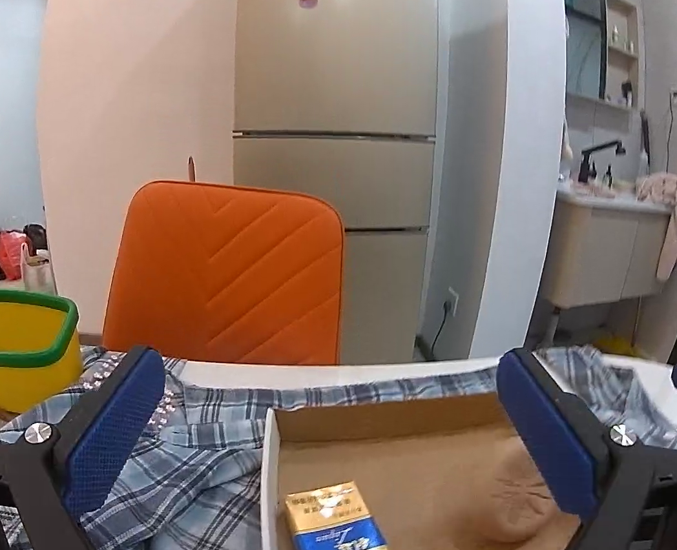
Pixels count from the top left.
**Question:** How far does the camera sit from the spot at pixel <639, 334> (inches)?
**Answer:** about 66.4 in

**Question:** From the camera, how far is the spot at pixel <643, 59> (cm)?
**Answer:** about 139.5 cm

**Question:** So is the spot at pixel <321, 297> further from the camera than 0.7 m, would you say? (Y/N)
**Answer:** N

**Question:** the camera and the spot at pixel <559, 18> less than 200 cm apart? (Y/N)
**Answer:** Y

